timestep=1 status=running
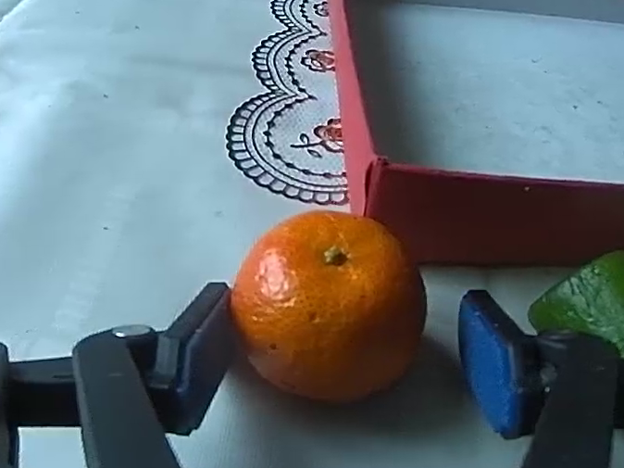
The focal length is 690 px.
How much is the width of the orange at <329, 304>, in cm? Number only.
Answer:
3.9
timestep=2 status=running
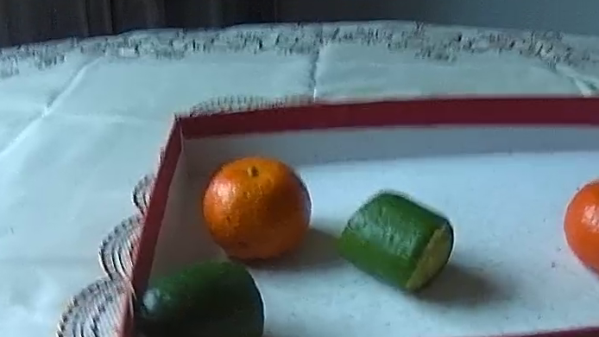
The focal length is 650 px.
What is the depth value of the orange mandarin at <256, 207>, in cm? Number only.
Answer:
24.4
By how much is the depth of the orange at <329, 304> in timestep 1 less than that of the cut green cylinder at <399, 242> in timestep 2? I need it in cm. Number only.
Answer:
9.9
